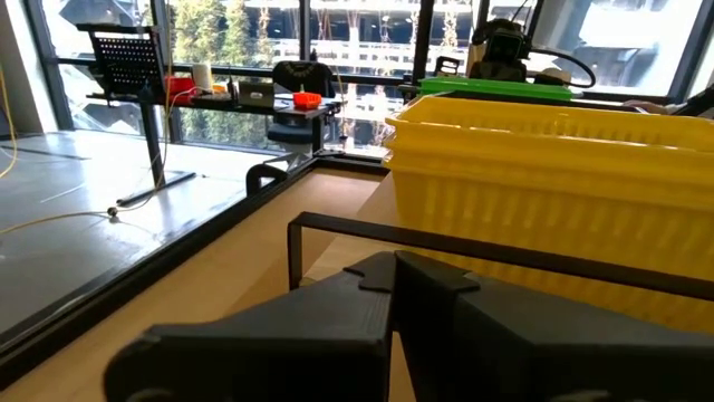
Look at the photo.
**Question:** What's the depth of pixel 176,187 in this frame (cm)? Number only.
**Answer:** 315.4

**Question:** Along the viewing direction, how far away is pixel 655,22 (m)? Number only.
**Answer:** 2.696

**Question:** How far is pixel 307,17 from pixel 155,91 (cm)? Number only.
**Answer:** 152.7

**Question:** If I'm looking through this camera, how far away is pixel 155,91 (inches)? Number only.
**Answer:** 91.5

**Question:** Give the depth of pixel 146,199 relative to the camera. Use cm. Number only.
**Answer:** 289.5

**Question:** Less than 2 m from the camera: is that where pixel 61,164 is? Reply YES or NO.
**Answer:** NO

